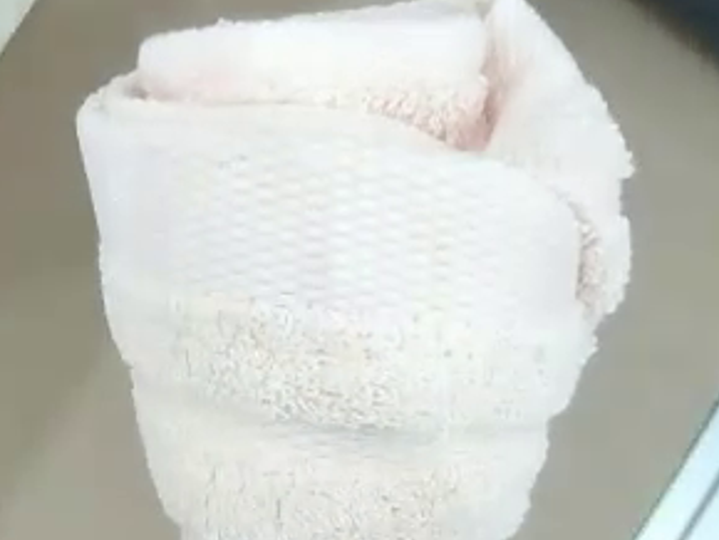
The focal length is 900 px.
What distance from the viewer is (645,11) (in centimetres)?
36.4

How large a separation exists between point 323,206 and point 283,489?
0.106 feet

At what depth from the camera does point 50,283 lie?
32.3 cm

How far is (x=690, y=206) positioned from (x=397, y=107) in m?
0.291

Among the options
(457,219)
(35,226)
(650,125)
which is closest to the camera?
(457,219)

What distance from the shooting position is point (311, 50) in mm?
104

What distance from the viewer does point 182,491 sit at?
0.340 feet

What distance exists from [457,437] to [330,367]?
0.017 meters

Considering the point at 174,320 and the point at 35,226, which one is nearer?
the point at 174,320

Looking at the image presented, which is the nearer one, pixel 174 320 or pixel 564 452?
pixel 174 320

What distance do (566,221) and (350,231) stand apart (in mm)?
25

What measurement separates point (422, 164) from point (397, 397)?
0.024 m

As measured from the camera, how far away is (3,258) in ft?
1.052

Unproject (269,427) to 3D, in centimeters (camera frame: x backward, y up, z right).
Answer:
(-9.7, -1.7, -1.0)

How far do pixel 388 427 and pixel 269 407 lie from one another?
1.3 centimetres

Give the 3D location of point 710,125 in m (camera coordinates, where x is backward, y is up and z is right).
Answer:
(-0.366, 0.063, 0.152)

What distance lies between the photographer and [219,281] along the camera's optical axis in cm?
9.4

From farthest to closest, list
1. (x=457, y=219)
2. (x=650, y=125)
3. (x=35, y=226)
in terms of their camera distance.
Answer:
(x=650, y=125)
(x=35, y=226)
(x=457, y=219)

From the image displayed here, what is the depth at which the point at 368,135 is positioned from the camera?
0.298ft

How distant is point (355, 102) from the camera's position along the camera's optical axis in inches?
4.11

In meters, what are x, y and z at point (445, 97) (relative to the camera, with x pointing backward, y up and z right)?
(-0.107, 0.021, 0.010)

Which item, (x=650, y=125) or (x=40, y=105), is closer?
(x=40, y=105)

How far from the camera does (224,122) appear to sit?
93 mm
